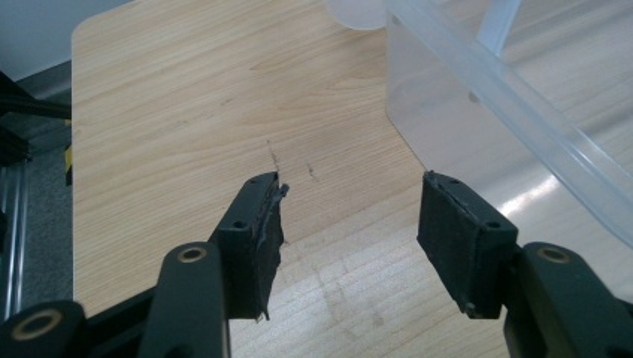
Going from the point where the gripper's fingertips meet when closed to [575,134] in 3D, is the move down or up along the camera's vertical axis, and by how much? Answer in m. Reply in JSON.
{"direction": "up", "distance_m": 0.019}

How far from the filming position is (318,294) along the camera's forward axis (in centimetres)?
18.1

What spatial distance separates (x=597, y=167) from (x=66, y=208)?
1.219 m

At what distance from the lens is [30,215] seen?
977mm

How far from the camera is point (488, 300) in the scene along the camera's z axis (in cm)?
7.6

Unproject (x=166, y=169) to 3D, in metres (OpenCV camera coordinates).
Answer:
(-0.110, -0.006, 0.239)

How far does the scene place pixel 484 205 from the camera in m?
0.081

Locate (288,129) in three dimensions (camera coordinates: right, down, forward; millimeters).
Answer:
(-20, -36, 240)

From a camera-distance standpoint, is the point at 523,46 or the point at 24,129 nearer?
the point at 523,46

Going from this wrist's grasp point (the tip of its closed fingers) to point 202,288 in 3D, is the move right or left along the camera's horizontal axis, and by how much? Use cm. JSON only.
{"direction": "left", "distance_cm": 3.2}

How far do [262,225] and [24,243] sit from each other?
1.201m

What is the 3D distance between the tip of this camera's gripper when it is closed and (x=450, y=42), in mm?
72

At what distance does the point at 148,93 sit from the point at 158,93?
10 millimetres

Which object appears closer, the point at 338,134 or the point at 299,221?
the point at 299,221

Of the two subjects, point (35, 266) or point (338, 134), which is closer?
point (338, 134)

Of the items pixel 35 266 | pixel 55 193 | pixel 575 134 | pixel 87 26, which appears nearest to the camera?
pixel 575 134

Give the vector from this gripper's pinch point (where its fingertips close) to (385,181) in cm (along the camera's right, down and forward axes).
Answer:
(3.4, -0.4, 9.5)

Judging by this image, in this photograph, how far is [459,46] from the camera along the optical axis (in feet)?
0.394

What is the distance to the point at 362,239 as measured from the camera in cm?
19.2

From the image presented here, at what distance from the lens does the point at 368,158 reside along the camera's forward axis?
0.217 meters

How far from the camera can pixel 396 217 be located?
0.639ft

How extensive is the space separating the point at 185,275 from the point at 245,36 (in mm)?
283

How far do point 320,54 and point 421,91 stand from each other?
0.425 ft

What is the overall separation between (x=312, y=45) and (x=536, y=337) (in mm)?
267

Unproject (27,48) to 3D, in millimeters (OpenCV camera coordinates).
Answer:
(-999, -449, 1115)

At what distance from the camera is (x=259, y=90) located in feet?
0.865

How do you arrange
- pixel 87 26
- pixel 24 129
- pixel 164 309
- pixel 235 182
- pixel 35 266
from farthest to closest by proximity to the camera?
pixel 24 129 > pixel 35 266 > pixel 87 26 > pixel 235 182 > pixel 164 309
